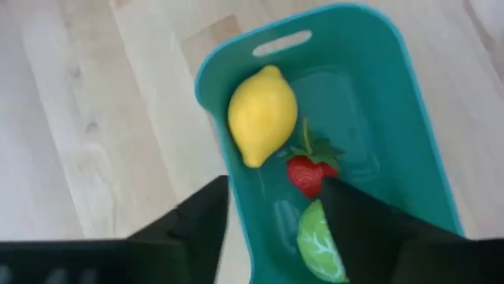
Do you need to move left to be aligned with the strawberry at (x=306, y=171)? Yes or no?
no
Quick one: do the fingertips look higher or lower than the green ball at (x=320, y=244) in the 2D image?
higher
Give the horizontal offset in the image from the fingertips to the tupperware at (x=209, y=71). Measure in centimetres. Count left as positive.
3.4
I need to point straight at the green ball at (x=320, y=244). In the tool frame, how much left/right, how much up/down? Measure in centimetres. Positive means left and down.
(-2.4, 4.0)
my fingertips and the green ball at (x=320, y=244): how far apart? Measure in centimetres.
4.8
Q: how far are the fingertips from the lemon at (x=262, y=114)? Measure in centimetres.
5.2
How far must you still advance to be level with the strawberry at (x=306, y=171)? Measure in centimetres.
4.2
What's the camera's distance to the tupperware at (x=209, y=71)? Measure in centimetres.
13.8
